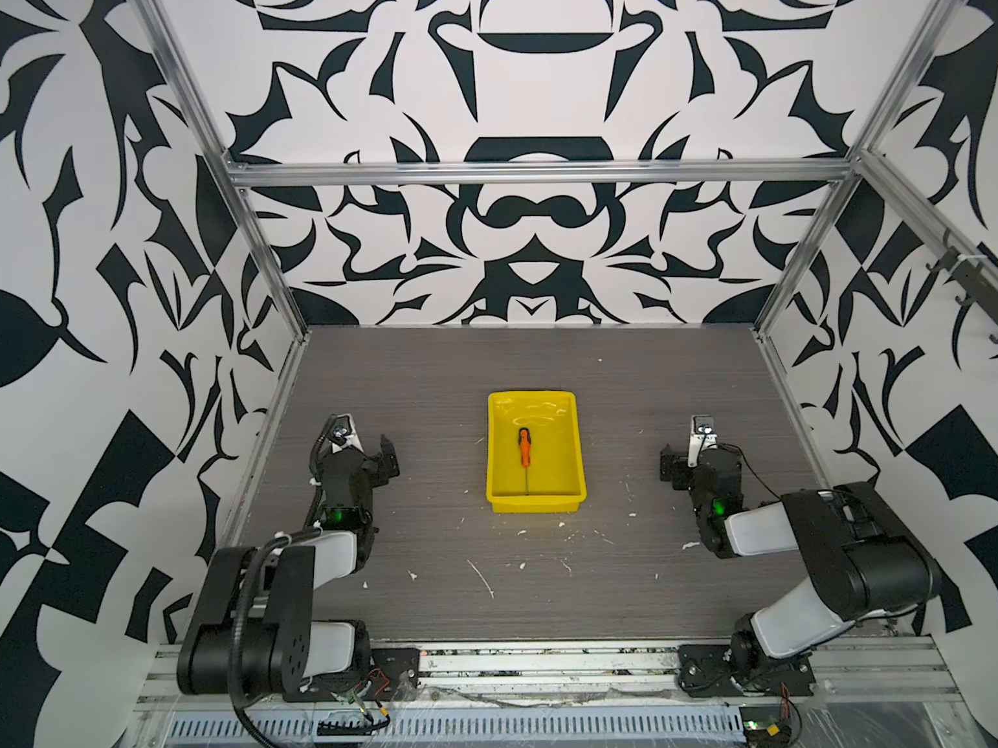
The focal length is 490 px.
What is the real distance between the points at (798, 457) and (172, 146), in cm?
130.3
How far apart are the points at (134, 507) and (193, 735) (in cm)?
34.0
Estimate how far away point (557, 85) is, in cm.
84.9
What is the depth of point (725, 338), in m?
1.25
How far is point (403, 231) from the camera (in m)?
1.07
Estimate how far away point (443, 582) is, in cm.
84.9
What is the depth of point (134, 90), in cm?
76.6
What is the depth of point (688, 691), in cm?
73.3
